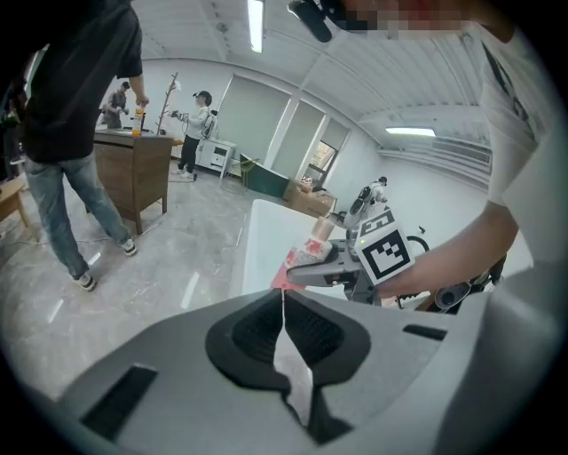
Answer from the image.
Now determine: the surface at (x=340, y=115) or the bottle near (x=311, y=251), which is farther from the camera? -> The surface at (x=340, y=115)
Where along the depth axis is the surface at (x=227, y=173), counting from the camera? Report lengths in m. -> Approximately 3.27 meters
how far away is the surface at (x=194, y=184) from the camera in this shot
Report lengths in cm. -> Approximately 204 centimeters
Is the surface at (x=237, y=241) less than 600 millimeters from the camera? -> No
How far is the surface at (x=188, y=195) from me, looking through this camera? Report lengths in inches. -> Approximately 66 inches
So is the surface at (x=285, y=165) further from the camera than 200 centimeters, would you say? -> Yes
